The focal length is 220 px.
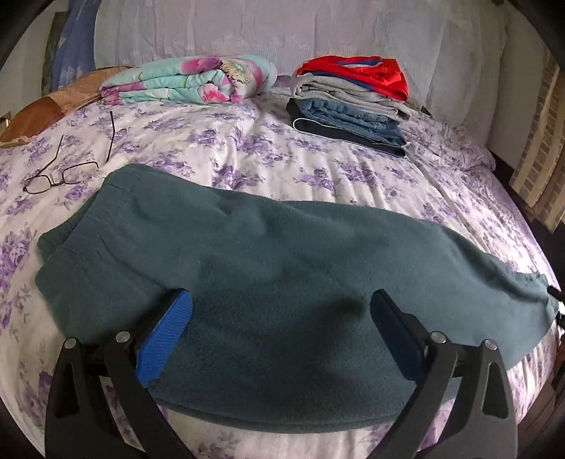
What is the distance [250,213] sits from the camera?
133 mm

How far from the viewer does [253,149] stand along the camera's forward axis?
26.2 cm

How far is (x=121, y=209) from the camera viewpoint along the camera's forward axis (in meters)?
0.098

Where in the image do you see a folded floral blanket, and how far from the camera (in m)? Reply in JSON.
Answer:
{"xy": [190, 81], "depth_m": 0.363}

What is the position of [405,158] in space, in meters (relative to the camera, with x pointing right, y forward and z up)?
(0.287, 0.419, 0.170)

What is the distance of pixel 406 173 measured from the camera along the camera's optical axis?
0.324m

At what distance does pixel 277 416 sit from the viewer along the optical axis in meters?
0.067

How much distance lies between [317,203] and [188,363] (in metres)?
0.134

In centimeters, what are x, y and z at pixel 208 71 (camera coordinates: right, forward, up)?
(-15.6, 35.3, 34.7)

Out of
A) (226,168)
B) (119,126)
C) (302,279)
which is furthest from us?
(119,126)

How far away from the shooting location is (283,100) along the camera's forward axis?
573mm

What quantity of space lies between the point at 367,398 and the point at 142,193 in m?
0.162

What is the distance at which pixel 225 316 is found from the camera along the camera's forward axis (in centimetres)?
9.5

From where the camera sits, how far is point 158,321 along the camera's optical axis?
7.0cm

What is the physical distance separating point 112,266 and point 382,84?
0.470 meters

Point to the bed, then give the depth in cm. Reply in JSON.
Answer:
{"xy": [317, 169], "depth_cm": 25.6}

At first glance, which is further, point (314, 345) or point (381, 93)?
point (381, 93)

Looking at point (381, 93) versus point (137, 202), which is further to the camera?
point (381, 93)

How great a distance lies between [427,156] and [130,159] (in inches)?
27.57
